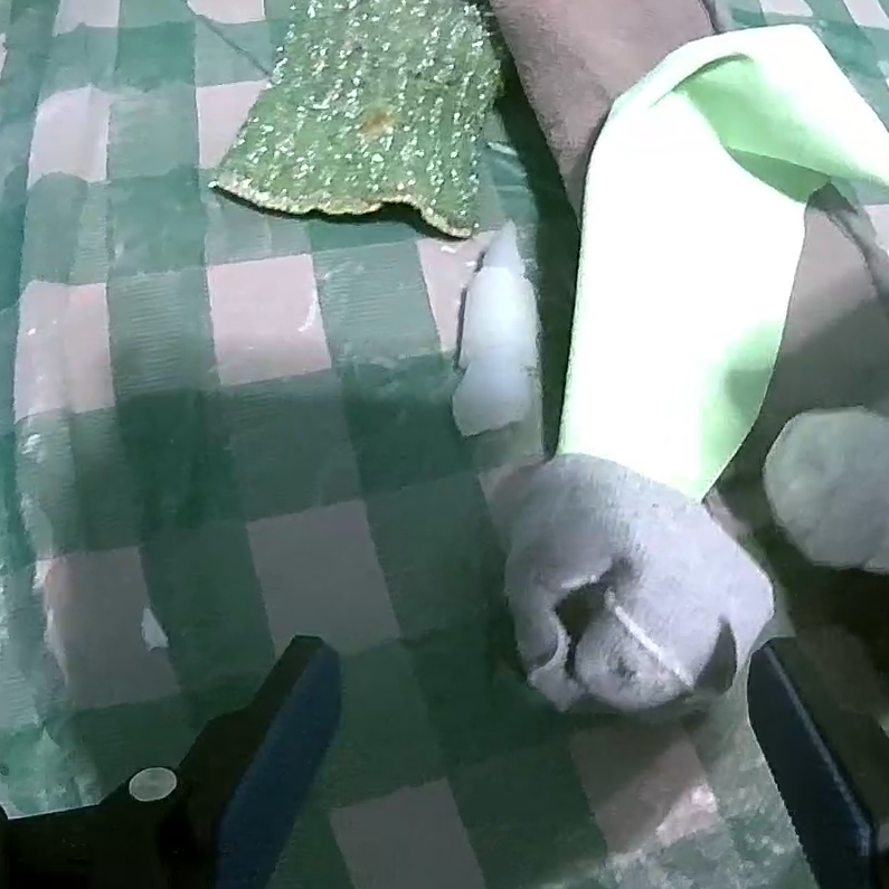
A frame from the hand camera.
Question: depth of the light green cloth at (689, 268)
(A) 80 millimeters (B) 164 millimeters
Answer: (B)

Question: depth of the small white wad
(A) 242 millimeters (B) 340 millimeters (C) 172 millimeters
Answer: (C)

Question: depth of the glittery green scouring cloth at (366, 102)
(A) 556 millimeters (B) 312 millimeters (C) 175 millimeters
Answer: (C)

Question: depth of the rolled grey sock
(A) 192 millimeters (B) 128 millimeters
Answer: (B)

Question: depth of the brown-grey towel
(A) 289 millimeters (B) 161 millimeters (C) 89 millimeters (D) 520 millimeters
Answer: (B)

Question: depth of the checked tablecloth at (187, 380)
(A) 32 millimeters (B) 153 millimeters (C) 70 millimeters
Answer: (B)

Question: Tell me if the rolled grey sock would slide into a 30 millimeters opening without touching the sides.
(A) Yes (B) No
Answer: (B)

